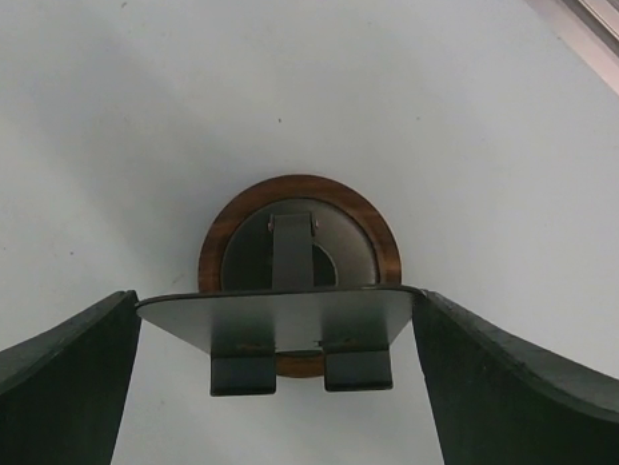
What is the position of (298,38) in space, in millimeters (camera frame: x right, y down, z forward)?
(-6, -91, 248)

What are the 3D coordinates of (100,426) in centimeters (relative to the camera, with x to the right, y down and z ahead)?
(-4.8, 4.5, 11.6)

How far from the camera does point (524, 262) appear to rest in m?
0.246

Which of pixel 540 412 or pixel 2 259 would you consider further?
pixel 2 259

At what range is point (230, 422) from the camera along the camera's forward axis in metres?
0.245

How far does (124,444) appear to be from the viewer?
0.244 metres

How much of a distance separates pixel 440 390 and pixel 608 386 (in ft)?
0.167

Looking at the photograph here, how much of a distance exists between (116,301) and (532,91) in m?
0.208

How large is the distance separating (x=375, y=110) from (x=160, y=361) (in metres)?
0.156

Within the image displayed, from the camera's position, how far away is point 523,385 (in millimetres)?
86

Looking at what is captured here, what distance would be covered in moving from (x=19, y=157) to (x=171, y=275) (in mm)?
95

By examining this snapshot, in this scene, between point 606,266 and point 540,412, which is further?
point 606,266

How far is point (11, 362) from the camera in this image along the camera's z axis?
9.0 cm

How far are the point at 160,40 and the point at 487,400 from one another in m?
0.219

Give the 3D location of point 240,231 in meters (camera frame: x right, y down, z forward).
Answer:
(-0.031, 0.000, 0.235)

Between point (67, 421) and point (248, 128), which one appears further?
point (248, 128)

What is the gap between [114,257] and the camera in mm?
246

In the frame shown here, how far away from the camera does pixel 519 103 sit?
0.247 m

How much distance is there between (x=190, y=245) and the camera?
0.246m

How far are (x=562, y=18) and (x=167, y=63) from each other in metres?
0.193

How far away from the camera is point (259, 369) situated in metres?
0.185
